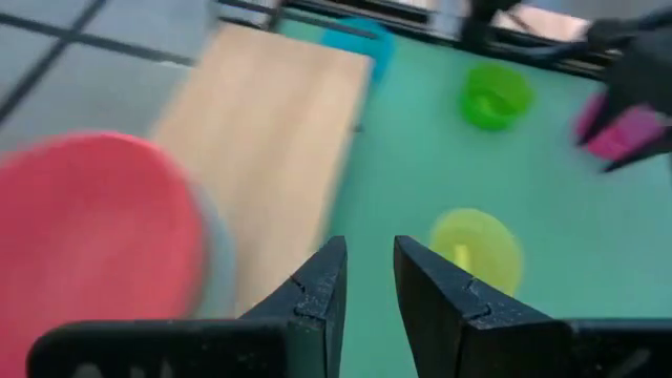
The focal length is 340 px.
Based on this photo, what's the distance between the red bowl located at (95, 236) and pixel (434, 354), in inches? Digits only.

8.7

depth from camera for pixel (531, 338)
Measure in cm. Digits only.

4.1

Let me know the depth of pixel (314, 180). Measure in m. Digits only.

0.335

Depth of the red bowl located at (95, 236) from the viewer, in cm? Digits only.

21.1

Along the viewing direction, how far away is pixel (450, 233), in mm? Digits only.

454

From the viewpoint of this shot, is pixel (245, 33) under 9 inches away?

nope

